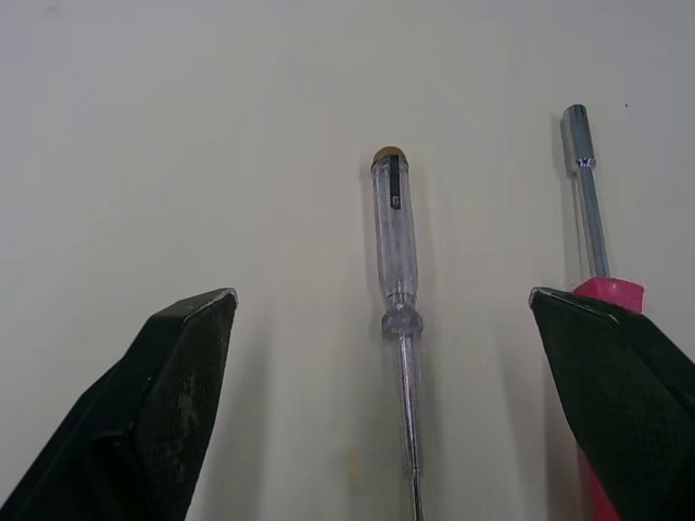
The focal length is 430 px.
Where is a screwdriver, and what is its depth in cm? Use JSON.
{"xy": [402, 322], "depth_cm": 13.5}
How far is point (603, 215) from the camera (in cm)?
17.1
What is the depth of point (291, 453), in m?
0.128
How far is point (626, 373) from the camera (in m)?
0.068
